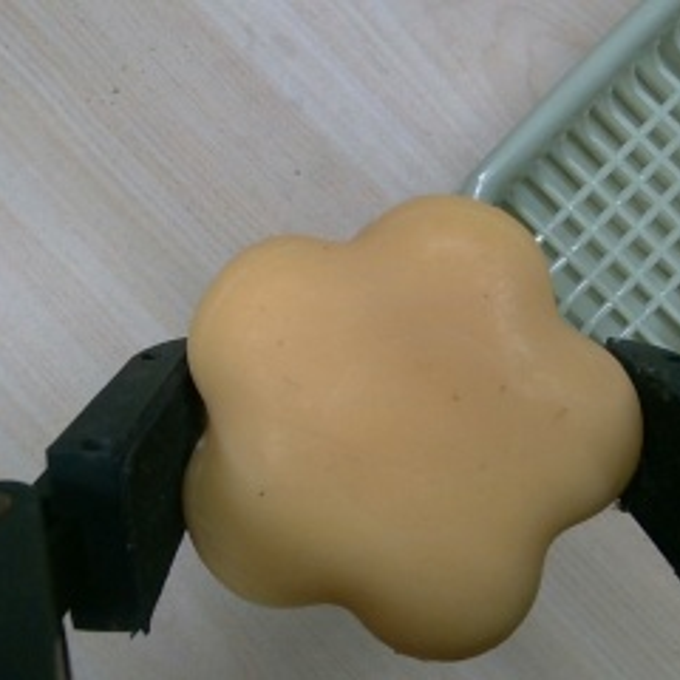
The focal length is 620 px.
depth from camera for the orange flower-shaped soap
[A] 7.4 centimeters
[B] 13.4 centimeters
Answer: A
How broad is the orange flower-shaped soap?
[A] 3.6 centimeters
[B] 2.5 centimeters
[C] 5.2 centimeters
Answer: C
